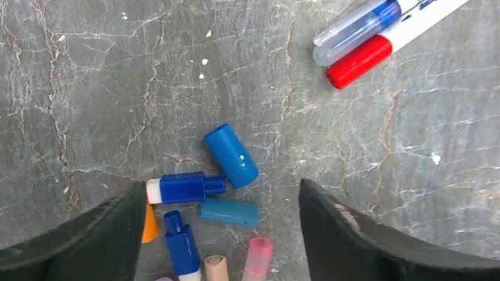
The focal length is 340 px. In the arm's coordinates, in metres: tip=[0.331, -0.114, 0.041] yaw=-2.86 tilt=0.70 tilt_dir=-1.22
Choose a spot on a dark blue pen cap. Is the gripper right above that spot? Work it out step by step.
Dark blue pen cap: pixel (236, 163)
Going straight down, the gripper lands at: (224, 176)
Error right in the picture: about 0.006 m
Error up in the picture: about 0.007 m
Picture right, in the arm's axes = (cos(yaw), sin(yaw)) = (cos(-2.86), sin(-2.86)) = (-0.961, -0.278)
Picture up, in the arm's axes = (-sin(yaw), cos(yaw)) = (0.278, -0.961)
Move = error right * picture right + error up * picture up = 0.006 * (-0.961, -0.278) + 0.007 * (0.278, -0.961) = (-0.004, -0.008) m
Target = tip + move = (0.331, -0.114) + (-0.004, -0.008) = (0.327, -0.122) m
Distance to move = sqrt((-0.004)^2 + (-0.008)^2) = 0.009 m
Lined up (within 0.02 m)? 0.009 < 0.02, so yes
